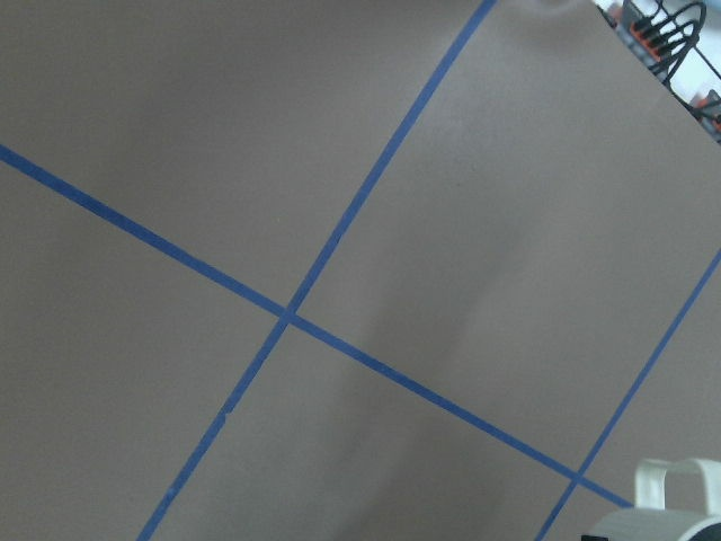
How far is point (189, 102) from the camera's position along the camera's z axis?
404 mm

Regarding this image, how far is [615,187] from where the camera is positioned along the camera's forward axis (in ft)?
1.761

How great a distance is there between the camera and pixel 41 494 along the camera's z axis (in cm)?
43.6

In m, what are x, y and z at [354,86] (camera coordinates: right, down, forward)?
(-0.005, -0.156, 0.438)

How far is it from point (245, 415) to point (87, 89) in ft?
0.967

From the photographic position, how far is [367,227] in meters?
0.468

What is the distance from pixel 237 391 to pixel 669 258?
1.583 ft

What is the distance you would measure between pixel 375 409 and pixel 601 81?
386 mm

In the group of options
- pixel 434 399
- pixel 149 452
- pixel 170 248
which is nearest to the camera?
pixel 170 248

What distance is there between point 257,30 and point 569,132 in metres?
0.304

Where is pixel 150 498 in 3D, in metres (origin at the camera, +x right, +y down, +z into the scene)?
(-0.187, 0.201, 0.464)

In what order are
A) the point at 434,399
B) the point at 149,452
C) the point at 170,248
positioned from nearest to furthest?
the point at 170,248, the point at 149,452, the point at 434,399

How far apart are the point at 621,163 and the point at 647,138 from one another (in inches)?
1.54

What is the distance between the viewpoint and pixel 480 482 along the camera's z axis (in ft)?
1.871

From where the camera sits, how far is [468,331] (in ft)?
1.717

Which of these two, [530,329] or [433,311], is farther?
[530,329]

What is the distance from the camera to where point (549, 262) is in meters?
0.533

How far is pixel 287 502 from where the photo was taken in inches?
19.92

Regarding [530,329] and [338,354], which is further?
[530,329]

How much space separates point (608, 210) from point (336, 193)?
0.291 metres

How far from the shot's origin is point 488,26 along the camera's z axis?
1.508 feet

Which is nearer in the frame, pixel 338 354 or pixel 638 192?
pixel 338 354

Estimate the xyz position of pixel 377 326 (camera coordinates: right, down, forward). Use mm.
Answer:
(16, 51, 493)
